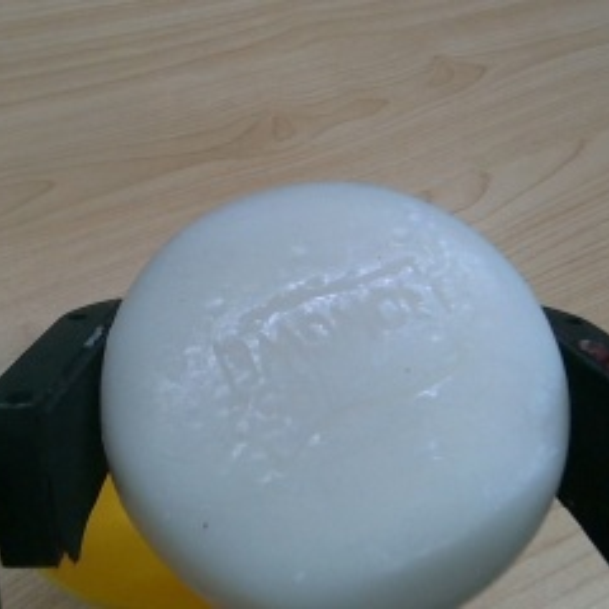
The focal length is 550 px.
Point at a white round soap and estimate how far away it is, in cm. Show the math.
Pixel: (333, 392)
Edges: (102, 395), (564, 395)
Span in pixels = 564 - 102 = 462 px
Real span ~ 6.3 cm
Distance = focal length * real span / span in pixels = 550 * 6.3 / 462 = 7.5 cm
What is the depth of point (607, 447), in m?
0.073
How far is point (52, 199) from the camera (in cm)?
22.1
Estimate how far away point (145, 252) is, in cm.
21.5
